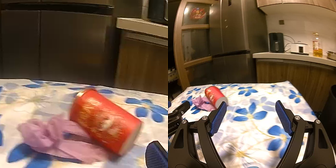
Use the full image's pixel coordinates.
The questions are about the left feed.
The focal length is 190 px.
[INFO] object width the crumpled purple wrapper at pixel (58, 140): 5.0 centimeters
[INFO] the crumpled purple wrapper at pixel (58, 140) overall length: 10.8 centimeters
